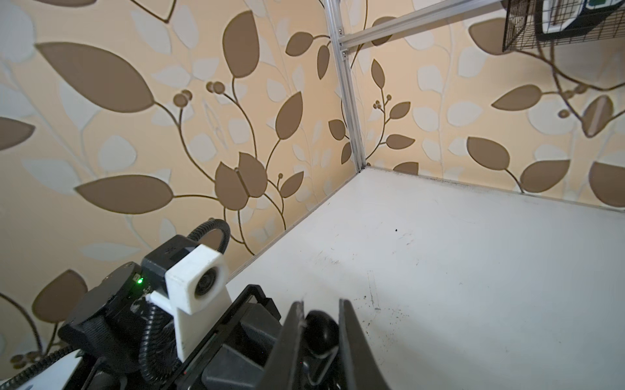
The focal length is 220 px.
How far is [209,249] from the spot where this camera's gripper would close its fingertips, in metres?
0.102

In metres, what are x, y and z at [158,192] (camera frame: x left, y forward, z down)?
(0.365, 0.492, 0.006)

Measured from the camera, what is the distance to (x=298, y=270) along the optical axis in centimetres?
53.9

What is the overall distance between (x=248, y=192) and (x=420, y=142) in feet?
1.820

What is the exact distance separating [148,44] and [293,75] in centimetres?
35.0

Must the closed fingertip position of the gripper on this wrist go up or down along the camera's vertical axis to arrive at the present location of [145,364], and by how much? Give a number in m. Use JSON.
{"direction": "down", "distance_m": 0.067}

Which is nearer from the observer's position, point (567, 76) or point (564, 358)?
point (564, 358)

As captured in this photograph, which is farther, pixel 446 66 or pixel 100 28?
pixel 446 66

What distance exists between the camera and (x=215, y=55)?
515 millimetres

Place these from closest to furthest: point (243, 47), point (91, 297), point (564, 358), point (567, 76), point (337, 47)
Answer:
point (91, 297)
point (564, 358)
point (567, 76)
point (243, 47)
point (337, 47)

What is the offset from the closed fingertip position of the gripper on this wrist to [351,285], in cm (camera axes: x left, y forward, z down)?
(-6.6, 37.2, 14.2)

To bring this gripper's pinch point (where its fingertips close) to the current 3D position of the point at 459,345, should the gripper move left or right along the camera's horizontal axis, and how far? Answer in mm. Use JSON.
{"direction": "right", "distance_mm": 213}

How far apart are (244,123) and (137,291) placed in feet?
1.549

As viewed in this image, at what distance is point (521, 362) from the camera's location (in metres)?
0.299

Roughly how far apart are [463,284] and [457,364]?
132 mm

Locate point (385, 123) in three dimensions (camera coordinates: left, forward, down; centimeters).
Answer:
(-22.7, 76.7, -21.7)

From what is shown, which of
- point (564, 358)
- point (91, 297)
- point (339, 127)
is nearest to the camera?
point (91, 297)

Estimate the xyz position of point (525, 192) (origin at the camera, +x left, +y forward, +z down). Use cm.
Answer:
(-52.7, 56.4, 0.8)

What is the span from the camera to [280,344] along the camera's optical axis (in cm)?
7.1

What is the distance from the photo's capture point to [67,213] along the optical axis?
407 millimetres

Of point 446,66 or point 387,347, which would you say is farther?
point 446,66

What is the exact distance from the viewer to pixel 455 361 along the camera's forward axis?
0.319 meters

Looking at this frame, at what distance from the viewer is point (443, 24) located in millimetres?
523

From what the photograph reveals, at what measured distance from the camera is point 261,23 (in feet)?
1.876

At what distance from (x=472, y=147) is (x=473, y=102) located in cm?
11.5

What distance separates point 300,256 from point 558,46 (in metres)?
0.674

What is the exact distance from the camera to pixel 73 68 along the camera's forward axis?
37.7 cm
